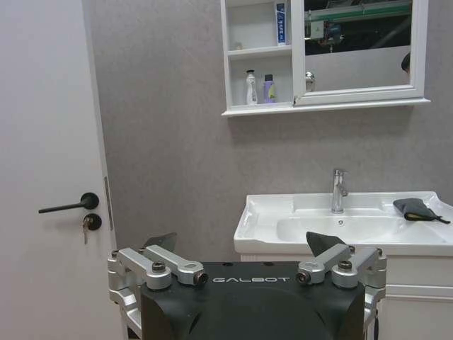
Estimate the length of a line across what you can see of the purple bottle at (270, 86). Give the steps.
Real size ≈ 11.6 cm
Edges: (270, 74), (270, 103)
Size in the image = 103 − 74 = 29 px
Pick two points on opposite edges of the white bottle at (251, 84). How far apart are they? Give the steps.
Real size ≈ 14.5 cm
Edges: (251, 70), (251, 105)
Size in the image = 105 − 70 = 35 px
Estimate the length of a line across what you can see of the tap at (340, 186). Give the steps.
Real size ≈ 18.9 cm
Edges: (339, 213), (341, 169)
Size in the image = √((341 − 339)² + (213 − 169)²) = 44 px
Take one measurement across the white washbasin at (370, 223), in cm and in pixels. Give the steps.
Real size ≈ 73.2 cm
Edges: (238, 223), (444, 223)
Size in the image = 444 − 238 = 206 px
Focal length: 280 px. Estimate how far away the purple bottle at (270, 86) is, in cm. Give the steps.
Depth = focal length × real size / size in the image = 280 × 11.6 / 29 = 112.0 cm
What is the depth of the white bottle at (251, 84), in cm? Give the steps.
Depth = focal length × real size / size in the image = 280 × 14.5 / 35 = 116.0 cm
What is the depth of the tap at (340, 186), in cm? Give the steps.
Depth = focal length × real size / size in the image = 280 × 18.9 / 44 = 120.3 cm
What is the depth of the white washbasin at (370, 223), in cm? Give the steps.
Depth = focal length × real size / size in the image = 280 × 73.2 / 206 = 99.5 cm
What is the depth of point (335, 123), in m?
1.181
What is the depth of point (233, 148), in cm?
127.4
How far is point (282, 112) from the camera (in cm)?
107.6
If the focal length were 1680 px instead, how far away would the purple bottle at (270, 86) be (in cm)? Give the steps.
Depth = focal length × real size / size in the image = 1680 × 11.6 / 29 = 672.0 cm
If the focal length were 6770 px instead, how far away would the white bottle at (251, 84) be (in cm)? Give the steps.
Depth = focal length × real size / size in the image = 6770 × 14.5 / 35 = 2804.7 cm
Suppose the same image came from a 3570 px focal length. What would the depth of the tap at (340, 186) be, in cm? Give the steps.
Depth = focal length × real size / size in the image = 3570 × 18.9 / 44 = 1533.5 cm
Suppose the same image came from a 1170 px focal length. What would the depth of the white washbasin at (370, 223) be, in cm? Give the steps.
Depth = focal length × real size / size in the image = 1170 × 73.2 / 206 = 415.7 cm
